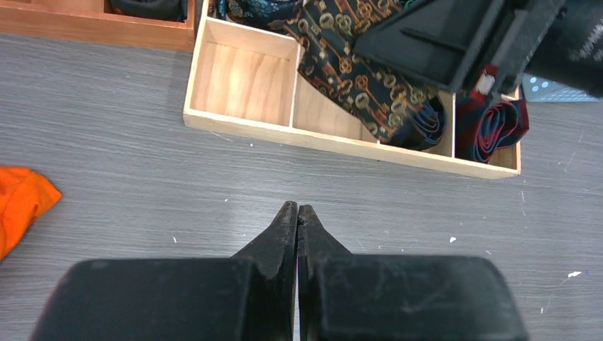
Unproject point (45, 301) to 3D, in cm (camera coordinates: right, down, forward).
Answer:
(-24.8, 12.5, 29.4)

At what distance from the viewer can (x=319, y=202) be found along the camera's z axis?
15.12 inches

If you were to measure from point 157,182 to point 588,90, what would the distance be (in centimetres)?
35.9

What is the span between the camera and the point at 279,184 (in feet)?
1.227

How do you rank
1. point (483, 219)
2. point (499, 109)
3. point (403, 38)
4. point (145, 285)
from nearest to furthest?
point (145, 285)
point (403, 38)
point (499, 109)
point (483, 219)

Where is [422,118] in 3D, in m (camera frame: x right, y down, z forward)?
(0.147, -0.066, 0.373)

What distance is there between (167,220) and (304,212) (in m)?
0.254

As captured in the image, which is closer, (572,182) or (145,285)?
(145,285)

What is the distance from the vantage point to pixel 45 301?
294 mm

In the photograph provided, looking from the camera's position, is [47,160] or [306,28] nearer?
[306,28]

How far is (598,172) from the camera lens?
0.528 meters

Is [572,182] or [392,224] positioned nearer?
[392,224]

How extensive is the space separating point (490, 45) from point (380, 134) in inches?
3.40

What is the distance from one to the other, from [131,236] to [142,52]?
0.686 ft

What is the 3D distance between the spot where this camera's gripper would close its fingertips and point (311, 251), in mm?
64

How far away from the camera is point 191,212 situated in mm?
342

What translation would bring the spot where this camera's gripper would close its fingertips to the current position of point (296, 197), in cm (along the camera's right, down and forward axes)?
(-0.3, 1.3, 22.8)

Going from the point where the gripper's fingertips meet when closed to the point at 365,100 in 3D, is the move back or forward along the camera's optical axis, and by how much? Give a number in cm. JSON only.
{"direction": "forward", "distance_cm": 6.7}

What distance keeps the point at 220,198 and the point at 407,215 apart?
24.6cm

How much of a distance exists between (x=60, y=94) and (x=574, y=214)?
29.13 inches

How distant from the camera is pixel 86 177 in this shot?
319 mm

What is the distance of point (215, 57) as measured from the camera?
37.1 centimetres

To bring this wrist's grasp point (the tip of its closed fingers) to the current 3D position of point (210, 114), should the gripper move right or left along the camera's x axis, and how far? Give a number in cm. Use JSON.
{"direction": "left", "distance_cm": 9.0}

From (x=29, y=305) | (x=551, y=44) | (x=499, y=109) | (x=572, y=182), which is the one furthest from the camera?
(x=572, y=182)

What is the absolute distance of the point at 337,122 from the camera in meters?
0.403

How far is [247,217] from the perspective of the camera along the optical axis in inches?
14.09

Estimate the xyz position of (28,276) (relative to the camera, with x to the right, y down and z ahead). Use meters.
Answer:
(-0.263, 0.101, 0.293)
